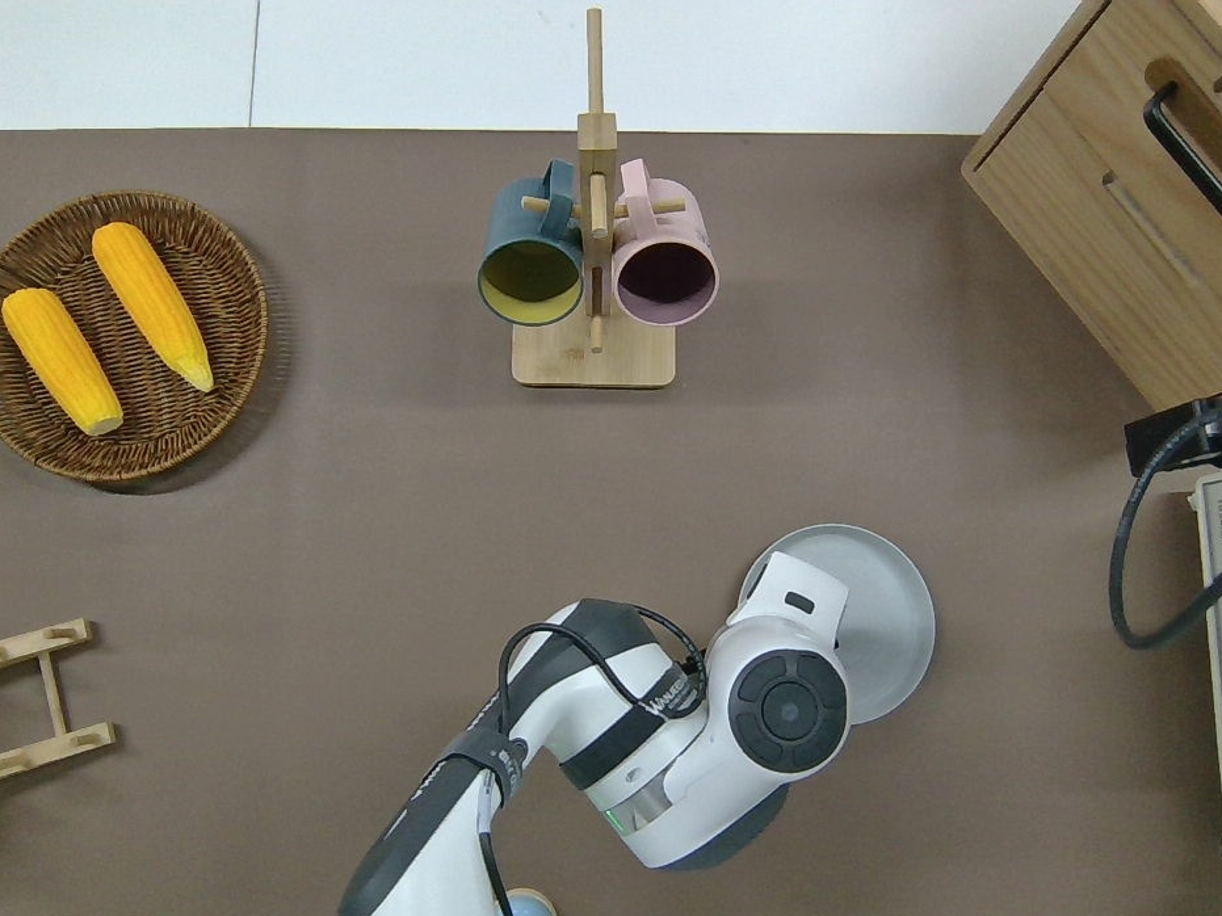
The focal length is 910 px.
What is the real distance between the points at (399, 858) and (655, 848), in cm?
17.1
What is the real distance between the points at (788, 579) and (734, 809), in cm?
18.6
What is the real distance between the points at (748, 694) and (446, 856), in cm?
18.1
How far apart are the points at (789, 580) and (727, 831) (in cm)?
19.1
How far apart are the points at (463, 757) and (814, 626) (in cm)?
28.1
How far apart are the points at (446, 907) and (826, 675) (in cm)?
23.7
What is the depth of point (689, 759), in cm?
53.3
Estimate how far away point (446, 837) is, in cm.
45.3
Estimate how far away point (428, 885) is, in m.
0.432
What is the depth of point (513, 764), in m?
0.500
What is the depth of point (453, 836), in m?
0.455
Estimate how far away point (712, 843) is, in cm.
54.3
